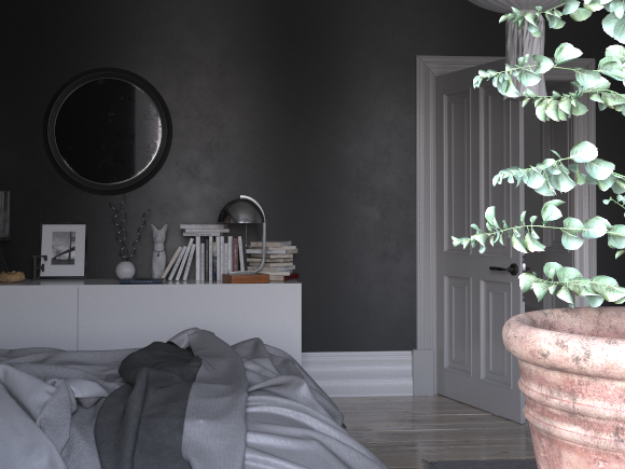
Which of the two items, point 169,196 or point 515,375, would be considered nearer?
point 515,375

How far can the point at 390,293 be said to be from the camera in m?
7.16

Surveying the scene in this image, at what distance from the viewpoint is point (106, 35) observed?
6.85m

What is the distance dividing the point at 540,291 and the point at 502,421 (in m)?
5.35

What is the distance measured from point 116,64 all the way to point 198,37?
24.7 inches

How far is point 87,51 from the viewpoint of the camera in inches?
269

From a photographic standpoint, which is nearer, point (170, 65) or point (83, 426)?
point (83, 426)

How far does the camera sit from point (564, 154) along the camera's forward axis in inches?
300

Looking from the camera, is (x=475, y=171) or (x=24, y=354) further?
(x=475, y=171)

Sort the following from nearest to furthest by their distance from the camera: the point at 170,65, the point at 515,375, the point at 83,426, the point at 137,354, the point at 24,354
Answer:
the point at 83,426
the point at 137,354
the point at 24,354
the point at 515,375
the point at 170,65

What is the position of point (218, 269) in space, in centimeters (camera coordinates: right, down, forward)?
(-66, 24, 667)

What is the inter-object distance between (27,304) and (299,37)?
2.73m

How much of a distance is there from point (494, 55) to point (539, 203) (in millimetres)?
5945

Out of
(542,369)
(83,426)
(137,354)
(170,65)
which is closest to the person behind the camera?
(542,369)

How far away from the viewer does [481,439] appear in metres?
5.83

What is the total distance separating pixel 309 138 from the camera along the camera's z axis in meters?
7.06

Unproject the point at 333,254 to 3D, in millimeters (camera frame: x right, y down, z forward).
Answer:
(154, 149, 7102)

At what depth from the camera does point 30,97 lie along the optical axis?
6.79 meters

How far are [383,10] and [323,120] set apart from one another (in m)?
0.94

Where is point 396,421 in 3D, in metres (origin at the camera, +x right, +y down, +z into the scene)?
(0.54, 1.21, 6.31)

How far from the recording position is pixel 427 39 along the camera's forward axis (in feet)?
23.5

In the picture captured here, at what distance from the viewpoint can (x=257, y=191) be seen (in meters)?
7.02

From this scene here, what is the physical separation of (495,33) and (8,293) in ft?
13.1
